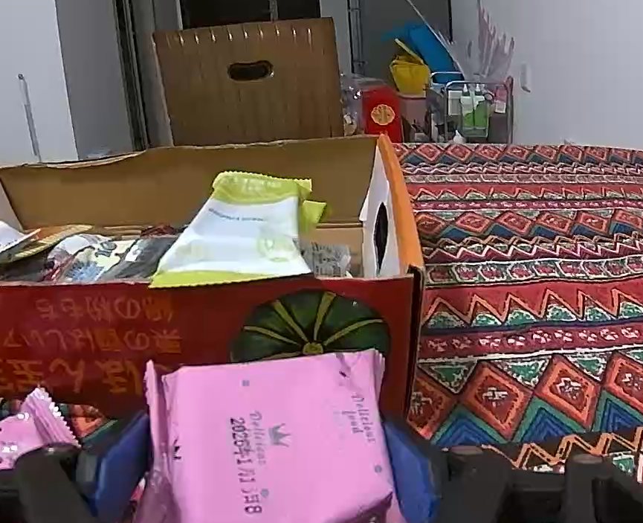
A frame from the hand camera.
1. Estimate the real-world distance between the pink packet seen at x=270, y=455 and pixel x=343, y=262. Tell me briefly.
Around 21.1 centimetres.
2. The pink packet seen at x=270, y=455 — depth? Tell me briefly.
11.3 centimetres, roughly.
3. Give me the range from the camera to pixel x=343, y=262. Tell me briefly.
Approximately 31.9 centimetres.
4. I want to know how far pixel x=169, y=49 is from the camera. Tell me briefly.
Around 108.0 centimetres.
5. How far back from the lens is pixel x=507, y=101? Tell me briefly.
It's 191.0 centimetres away.
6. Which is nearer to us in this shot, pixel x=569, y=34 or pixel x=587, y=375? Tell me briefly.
The closer one is pixel x=587, y=375.
